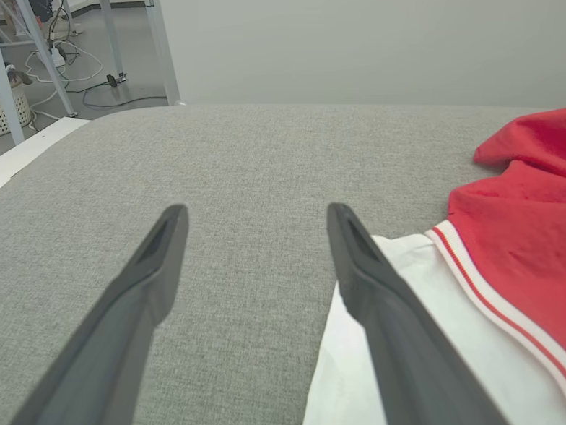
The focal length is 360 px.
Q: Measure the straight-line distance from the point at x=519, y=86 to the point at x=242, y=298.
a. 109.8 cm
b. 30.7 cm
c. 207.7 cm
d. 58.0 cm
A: d
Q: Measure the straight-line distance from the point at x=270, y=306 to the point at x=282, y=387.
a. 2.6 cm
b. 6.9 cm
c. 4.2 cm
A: c
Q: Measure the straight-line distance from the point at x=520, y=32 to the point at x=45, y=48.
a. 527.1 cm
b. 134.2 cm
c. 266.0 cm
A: b
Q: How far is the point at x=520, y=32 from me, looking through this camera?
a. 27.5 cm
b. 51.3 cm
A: b
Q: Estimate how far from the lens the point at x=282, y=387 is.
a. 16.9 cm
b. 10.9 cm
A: a
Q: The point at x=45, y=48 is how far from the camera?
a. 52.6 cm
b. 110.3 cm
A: b
